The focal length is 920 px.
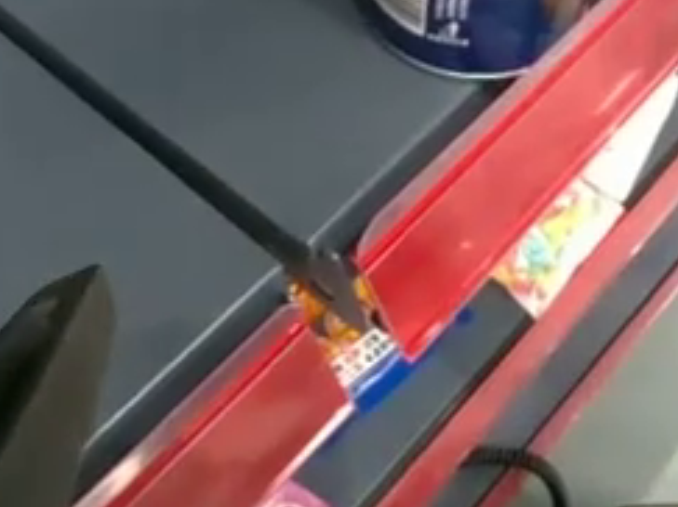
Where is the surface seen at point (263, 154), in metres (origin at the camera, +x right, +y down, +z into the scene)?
(-0.019, -0.025, 0.239)

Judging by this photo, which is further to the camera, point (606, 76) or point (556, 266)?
point (556, 266)

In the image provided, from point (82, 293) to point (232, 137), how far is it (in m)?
0.133

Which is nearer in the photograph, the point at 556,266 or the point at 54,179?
the point at 54,179

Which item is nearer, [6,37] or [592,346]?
[6,37]

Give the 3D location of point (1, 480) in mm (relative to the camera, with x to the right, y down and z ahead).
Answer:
(-33, 22, 89)

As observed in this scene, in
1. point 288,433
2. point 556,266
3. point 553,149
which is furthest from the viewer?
point 556,266

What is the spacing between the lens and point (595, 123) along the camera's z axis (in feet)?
0.907

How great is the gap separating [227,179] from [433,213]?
5.3cm

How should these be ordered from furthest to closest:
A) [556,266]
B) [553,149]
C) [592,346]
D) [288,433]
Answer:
[592,346] → [556,266] → [553,149] → [288,433]

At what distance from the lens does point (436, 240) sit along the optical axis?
0.242 m

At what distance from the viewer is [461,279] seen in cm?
25.4

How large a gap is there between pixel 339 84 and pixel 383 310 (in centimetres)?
6.2

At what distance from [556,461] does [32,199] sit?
39.65 inches

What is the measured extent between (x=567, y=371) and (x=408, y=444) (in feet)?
1.691

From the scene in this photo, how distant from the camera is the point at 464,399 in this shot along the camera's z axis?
0.640 m

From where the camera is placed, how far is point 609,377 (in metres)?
1.091

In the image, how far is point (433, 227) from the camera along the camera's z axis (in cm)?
23.9

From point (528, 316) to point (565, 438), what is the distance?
1.765 feet

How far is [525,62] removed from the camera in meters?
0.251

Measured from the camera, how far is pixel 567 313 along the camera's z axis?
69.8 cm

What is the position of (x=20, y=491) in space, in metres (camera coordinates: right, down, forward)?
(-0.032, 0.024, 0.093)

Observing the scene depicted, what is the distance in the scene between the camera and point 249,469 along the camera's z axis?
0.220 meters
